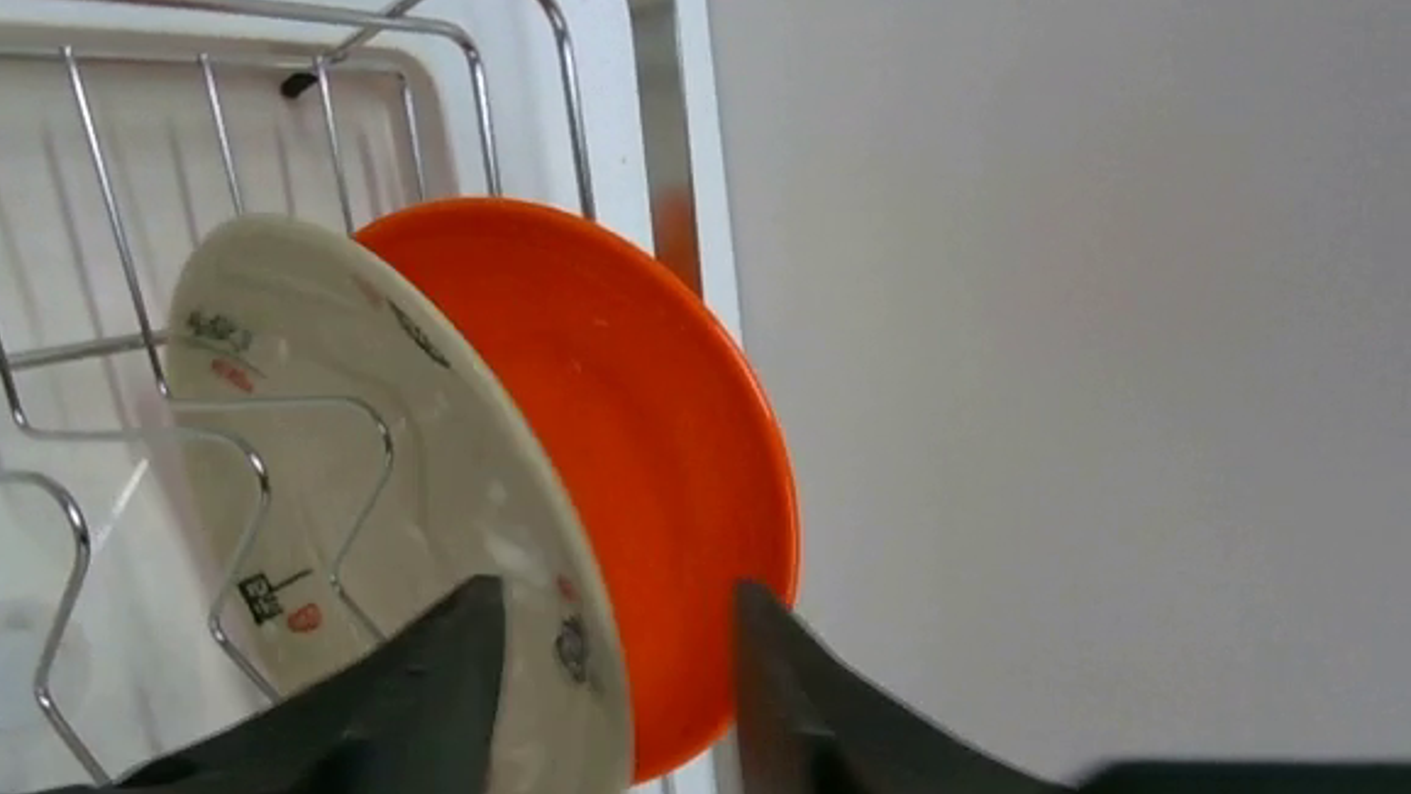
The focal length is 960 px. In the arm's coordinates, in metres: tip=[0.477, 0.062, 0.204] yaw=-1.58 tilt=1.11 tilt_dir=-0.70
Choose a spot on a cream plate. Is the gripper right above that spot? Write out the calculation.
Cream plate: at (338, 475)
Going straight down, the gripper lands at: (532, 586)
Gap right in the image ≈ 0.003 m
Gap up in the image ≈ 0.014 m
Image right, in the arm's axes = (cos(yaw), sin(yaw)) = (cos(-1.58), sin(-1.58)) = (-0.009, -1.000)
Image up, in the arm's axes = (-sin(yaw), cos(yaw)) = (1.000, -0.009)
Move = gap right × image right + gap up × image up = 0.003 × (-0.009, -1.000) + 0.014 × (1.000, -0.009) = (0.014, -0.003) m
New position = tip + move = (0.477, 0.062) + (0.014, -0.003) = (0.491, 0.059) m
Distance to move = √(0.014² + (-0.003)²) = 0.014 m
Lined up (within 0.02 m)? 0.014 < 0.02, so yes
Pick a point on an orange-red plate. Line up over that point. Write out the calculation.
Orange-red plate: at (643, 426)
Going straight down, the gripper lands at: (532, 586)
Gap right in the image ≈ 0.056 m
Gap up in the image ≈ 0.024 m
Image right, in the arm's axes = (cos(yaw), sin(yaw)) = (cos(-1.58), sin(-1.58)) = (-0.009, -1.000)
Image up, in the arm's axes = (-sin(yaw), cos(yaw)) = (1.000, -0.009)
Move = gap right × image right + gap up × image up = 0.056 × (-0.009, -1.000) + 0.024 × (1.000, -0.009) = (0.023, -0.056) m
New position = tip + move = (0.477, 0.062) + (0.023, -0.056) = (0.500, 0.006) m
Distance to move = √(0.023² + (-0.056)²) = 0.061 m
Lined up to begin with (within 0.02 m)? 0.061 ≥ 0.02, so no
